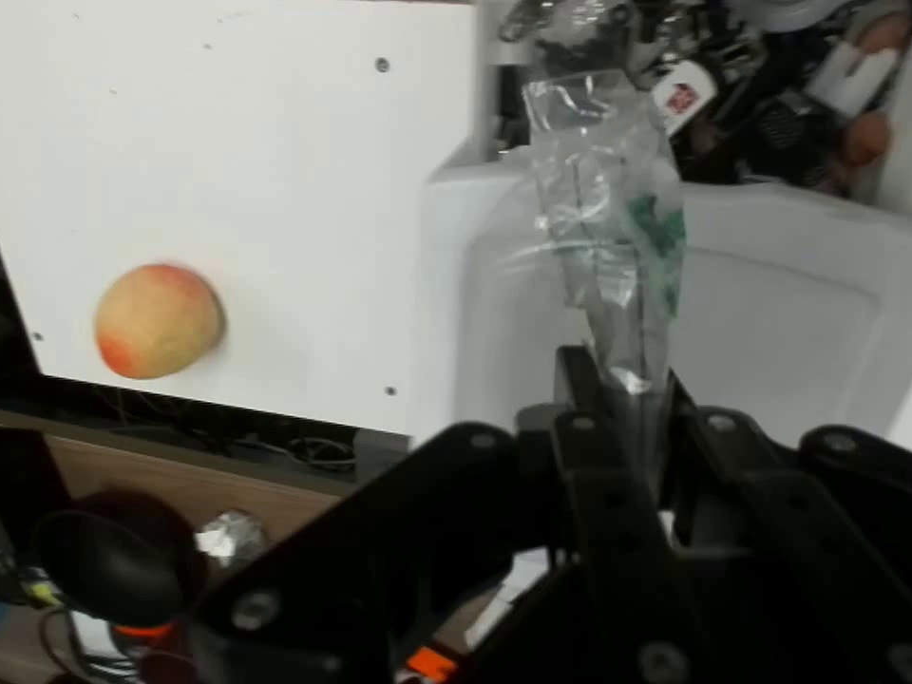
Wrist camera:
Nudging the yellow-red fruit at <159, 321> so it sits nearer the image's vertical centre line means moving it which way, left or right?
Right.

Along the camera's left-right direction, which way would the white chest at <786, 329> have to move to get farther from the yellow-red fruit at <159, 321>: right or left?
Right.

